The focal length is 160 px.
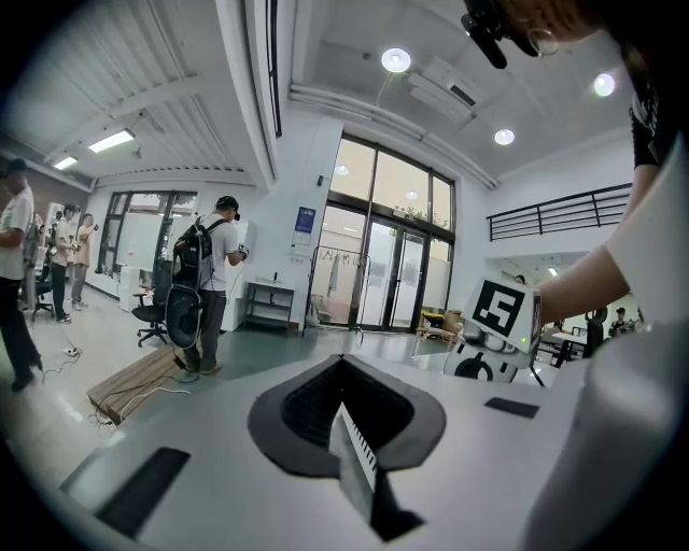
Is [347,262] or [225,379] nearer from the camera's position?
[225,379]

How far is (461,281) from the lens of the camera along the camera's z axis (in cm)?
352.2

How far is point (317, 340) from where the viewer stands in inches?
95.02

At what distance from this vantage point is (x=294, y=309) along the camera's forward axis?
2.653 meters

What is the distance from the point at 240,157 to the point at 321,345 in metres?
2.814

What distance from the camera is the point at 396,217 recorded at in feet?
10.873

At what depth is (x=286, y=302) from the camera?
250.5cm

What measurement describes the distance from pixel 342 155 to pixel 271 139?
189.9cm

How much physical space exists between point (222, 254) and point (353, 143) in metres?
3.716

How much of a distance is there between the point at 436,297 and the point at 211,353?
171.80 inches

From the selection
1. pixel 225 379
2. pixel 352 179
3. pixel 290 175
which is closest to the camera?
pixel 225 379

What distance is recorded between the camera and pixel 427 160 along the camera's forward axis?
11.077ft

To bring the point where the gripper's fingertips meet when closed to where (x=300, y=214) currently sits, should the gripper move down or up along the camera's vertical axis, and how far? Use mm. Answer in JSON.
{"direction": "up", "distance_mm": 1111}

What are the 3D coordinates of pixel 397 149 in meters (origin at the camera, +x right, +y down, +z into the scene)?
(1.431, -3.124, 3.269)

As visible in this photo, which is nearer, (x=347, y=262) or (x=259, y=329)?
(x=259, y=329)

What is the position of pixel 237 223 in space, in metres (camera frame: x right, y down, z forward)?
(-1.502, -0.782, 2.115)

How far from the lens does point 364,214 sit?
125.85 inches

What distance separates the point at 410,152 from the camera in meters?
3.257

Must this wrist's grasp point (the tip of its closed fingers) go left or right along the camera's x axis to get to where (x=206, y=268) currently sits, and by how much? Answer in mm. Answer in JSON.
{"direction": "left", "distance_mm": 1002}

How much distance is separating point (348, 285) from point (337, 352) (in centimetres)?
132.1

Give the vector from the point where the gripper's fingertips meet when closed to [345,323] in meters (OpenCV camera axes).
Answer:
(0.104, 0.886, 3.044)

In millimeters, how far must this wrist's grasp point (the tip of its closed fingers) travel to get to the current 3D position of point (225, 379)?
1617

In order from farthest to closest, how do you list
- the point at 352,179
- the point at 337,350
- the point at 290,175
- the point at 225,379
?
the point at 352,179, the point at 290,175, the point at 337,350, the point at 225,379

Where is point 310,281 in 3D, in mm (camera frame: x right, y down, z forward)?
(-486, 89, 2716)

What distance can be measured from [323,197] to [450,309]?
3987mm

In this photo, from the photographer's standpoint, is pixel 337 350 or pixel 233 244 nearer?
pixel 233 244

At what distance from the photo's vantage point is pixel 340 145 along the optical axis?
119.71 inches
